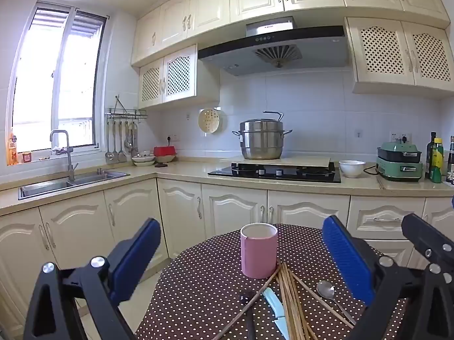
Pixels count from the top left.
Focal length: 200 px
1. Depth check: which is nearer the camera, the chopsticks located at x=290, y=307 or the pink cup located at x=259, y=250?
chopsticks
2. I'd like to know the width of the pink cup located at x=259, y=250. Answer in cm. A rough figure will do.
8
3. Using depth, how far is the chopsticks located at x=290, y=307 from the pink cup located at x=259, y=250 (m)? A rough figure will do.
0.14
